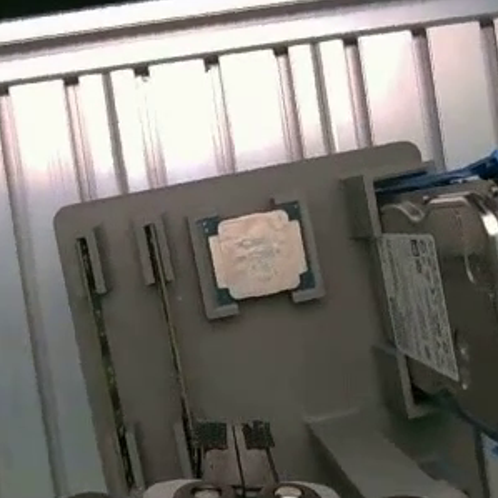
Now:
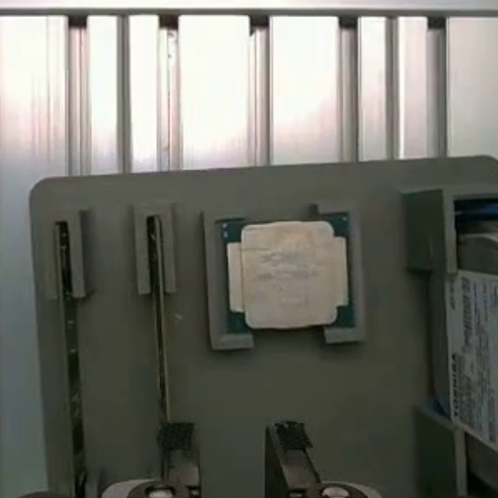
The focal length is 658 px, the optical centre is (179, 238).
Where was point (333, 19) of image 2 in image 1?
[269, 50]
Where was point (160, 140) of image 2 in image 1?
[148, 163]
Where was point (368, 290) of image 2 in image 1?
[322, 258]
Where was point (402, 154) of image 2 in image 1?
[337, 148]
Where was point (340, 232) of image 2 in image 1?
[294, 216]
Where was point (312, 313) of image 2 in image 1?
[281, 282]
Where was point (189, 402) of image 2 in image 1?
[196, 362]
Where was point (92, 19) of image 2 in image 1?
[82, 78]
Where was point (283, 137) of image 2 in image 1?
[243, 147]
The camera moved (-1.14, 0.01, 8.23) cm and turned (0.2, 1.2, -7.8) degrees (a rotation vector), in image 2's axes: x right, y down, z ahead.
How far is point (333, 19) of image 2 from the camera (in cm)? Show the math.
In image 1: (269, 50)
Lens distortion: small
Corrected for the turn = (269, 50) rotated by (-0.2, -1.2, 7.8) degrees = (279, 66)
Shift in x = 279 - 333 = -54 px
Pixels from centre = 279 - 179 = 100 px
Depth = (focal length * move right - pixels from centre * move ahead) / shift = (658 * (-1.14) - 100 * 8.23) / (-54) = (-750.12 - 823) / (-54) = -1573.12 / (-54) = 29.1 cm
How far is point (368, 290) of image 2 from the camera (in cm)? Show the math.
In image 1: (322, 258)
Lens distortion: small
Corrected for the turn = (322, 258) rotated by (-0.2, -1.2, 7.8) degrees = (304, 278)
Shift in x = 304 - 368 = -64 px
Pixels from centre = 304 - 179 = 125 px
Depth = (focal length * move right - pixels from centre * move ahead) / shift = (658 * (-1.14) - 125 * 8.23) / (-64) = (-750.12 - 1028.75) / (-64) = -1778.87 / (-64) = 27.8 cm
